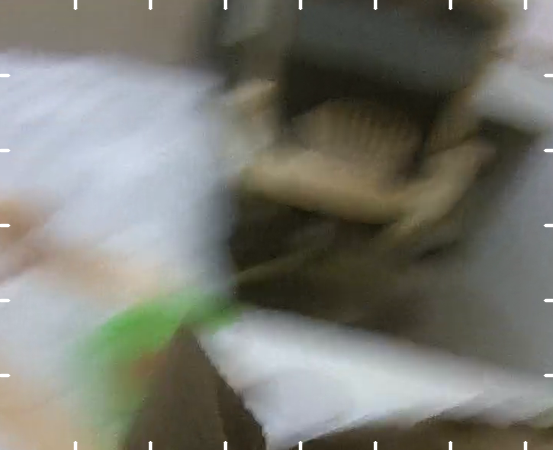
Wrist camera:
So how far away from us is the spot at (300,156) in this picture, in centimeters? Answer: 105.8 cm.
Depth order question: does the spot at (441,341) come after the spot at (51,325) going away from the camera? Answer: Yes.
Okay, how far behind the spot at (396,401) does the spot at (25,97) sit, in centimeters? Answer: 42.7 cm.
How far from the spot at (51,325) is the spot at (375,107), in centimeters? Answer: 83.2 cm.
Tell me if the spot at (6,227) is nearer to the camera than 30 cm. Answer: No.
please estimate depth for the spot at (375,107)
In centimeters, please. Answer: 104.3 cm.
